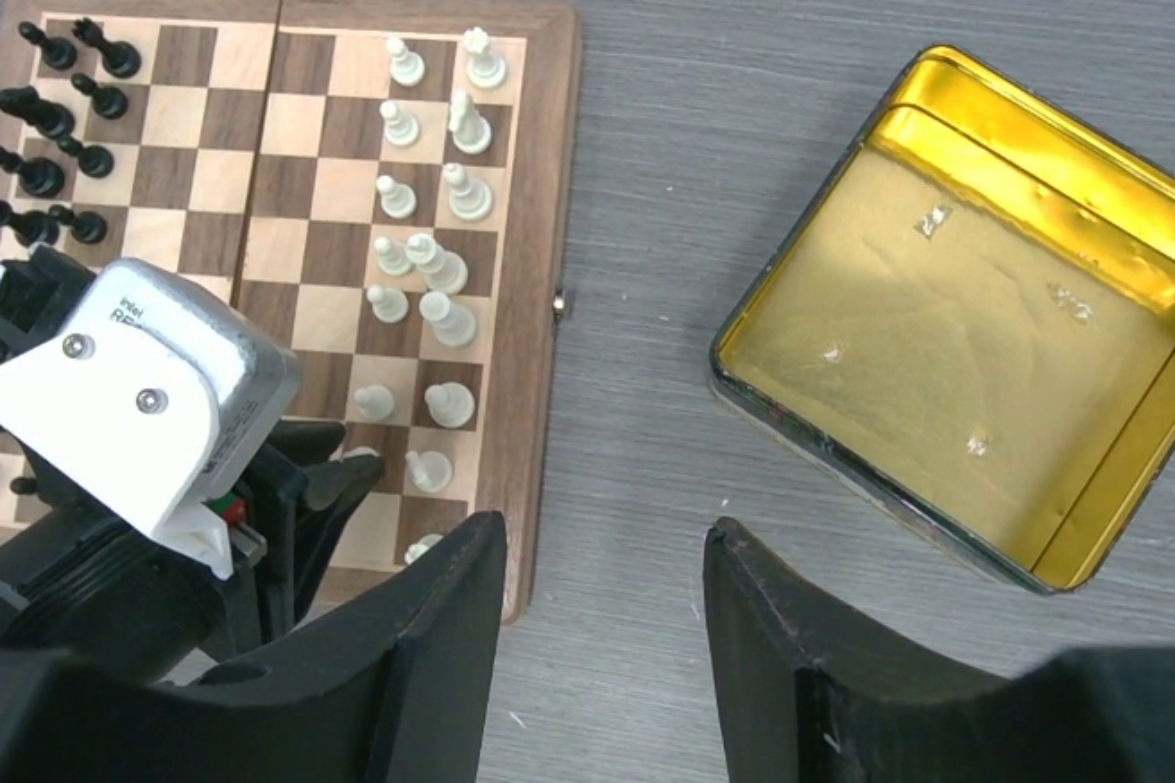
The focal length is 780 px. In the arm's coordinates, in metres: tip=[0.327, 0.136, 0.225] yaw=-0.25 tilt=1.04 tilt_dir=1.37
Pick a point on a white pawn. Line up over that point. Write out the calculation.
White pawn: pixel (441, 264)
Spot straight below the gripper: (638, 552)
Gap right in the image ≈ -0.081 m
Gap up in the image ≈ 0.119 m
Image right, in the arm's axes = (cos(yaw), sin(yaw)) = (cos(-0.25), sin(-0.25)) = (0.969, -0.247)
Image up, in the arm's axes = (-sin(yaw), cos(yaw)) = (0.247, 0.969)
Move = gap right · image right + gap up · image up = -0.081 · (0.969, -0.247) + 0.119 · (0.247, 0.969) = (-0.049, 0.135) m
New position = tip + move = (0.327, 0.136) + (-0.049, 0.135) = (0.278, 0.271) m
Distance to move = √((-0.049)² + 0.135²) = 0.144 m
Lined up to begin with (within 0.02 m)? 0.144 ≥ 0.02, so no
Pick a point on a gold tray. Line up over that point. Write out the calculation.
Gold tray: pixel (984, 332)
Spot straight below the gripper: (638, 552)
Gap right in the image ≈ 0.160 m
Gap up in the image ≈ 0.099 m
Image right, in the arm's axes = (cos(yaw), sin(yaw)) = (cos(-0.25), sin(-0.25)) = (0.969, -0.247)
Image up, in the arm's axes = (-sin(yaw), cos(yaw)) = (0.247, 0.969)
Move = gap right · image right + gap up · image up = 0.160 · (0.969, -0.247) + 0.099 · (0.247, 0.969) = (0.179, 0.056) m
New position = tip + move = (0.327, 0.136) + (0.179, 0.056) = (0.506, 0.192) m
Distance to move = √(0.179² + 0.056²) = 0.188 m
Lined up to begin with (within 0.02 m)? 0.188 ≥ 0.02, so no
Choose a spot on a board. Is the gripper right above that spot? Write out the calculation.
Board: pixel (235, 197)
Spot straight below the gripper: (638, 552)
Gap right in the image ≈ -0.187 m
Gap up in the image ≈ 0.163 m
Image right, in the arm's axes = (cos(yaw), sin(yaw)) = (cos(-0.25), sin(-0.25)) = (0.969, -0.247)
Image up, in the arm's axes = (-sin(yaw), cos(yaw)) = (0.247, 0.969)
Move = gap right · image right + gap up · image up = -0.187 · (0.969, -0.247) + 0.163 · (0.247, 0.969) = (-0.141, 0.204) m
New position = tip + move = (0.327, 0.136) + (-0.141, 0.204) = (0.186, 0.340) m
Distance to move = √((-0.141)² + 0.204²) = 0.248 m
Lined up (within 0.02 m)? 0.248 ≥ 0.02, so no
